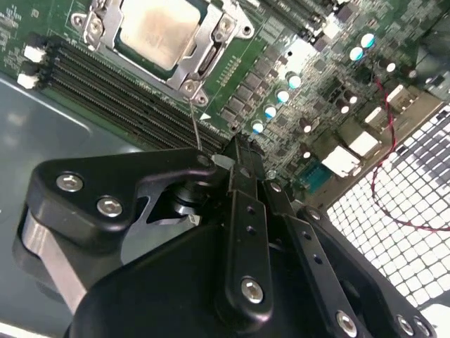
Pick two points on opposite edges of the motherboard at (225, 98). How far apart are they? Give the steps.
Real size ≈ 25.5 cm
Edge pixels: (52, 98), (417, 98)
Size in the image = 417 - 52 = 365 px
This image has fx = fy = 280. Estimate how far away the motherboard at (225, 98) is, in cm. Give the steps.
Depth = focal length * real size / size in the image = 280 * 25.5 / 365 = 19.6 cm
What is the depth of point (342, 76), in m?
0.190
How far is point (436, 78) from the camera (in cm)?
16.5
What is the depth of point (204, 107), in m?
0.206
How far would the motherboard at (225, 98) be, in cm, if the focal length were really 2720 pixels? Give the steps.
Depth = focal length * real size / size in the image = 2720 * 25.5 / 365 = 190.0 cm
